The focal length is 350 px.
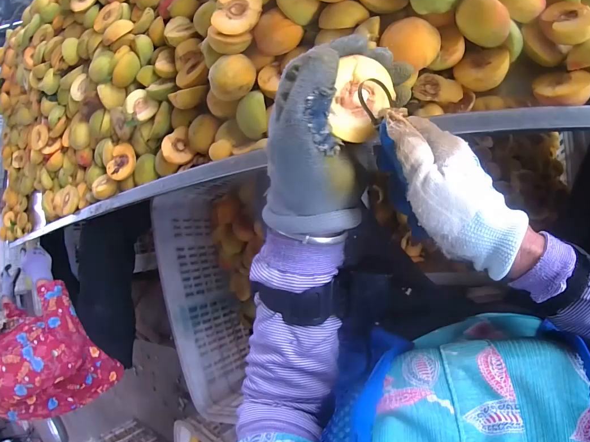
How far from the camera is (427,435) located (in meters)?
0.177

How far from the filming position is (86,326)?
0.801 meters

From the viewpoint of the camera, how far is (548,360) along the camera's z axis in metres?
0.181

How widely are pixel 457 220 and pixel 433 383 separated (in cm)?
11.6

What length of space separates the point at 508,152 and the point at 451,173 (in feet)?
1.049

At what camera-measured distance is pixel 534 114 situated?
24.7 centimetres

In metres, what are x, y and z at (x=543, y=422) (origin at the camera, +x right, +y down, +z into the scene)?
(0.144, 0.125, 0.144)

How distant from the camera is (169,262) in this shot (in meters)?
0.772

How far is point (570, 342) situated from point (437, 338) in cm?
14.2

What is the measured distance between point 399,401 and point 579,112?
297 mm

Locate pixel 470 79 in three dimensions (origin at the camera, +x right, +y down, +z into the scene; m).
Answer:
(0.164, -0.146, 0.292)

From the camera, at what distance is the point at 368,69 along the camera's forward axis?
231mm

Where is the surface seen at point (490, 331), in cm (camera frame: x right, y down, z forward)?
(18.7, 10.8, 28.7)

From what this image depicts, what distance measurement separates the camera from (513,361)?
7.59 inches

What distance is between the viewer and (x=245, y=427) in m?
0.271

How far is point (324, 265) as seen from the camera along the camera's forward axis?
0.273 metres

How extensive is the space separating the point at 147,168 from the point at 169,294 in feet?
1.021
